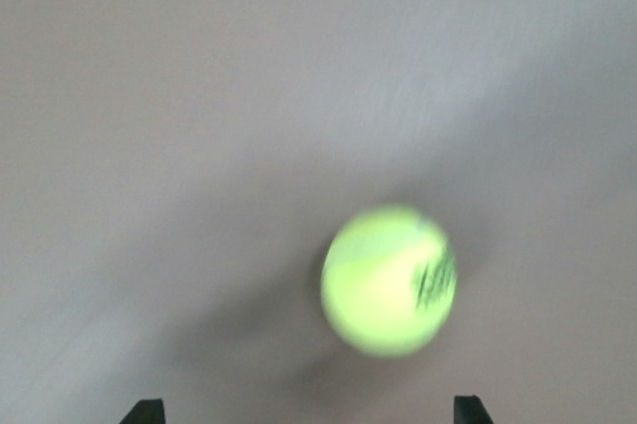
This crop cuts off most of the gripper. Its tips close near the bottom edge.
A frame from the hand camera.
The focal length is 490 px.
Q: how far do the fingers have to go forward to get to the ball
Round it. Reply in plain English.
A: 7 centimetres from the fingertips.
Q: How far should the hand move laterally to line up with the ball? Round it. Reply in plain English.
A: It comes to 3 centimetres to the right.
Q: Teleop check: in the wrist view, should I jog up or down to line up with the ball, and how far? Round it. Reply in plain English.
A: Nudge it 3 centimetres up.
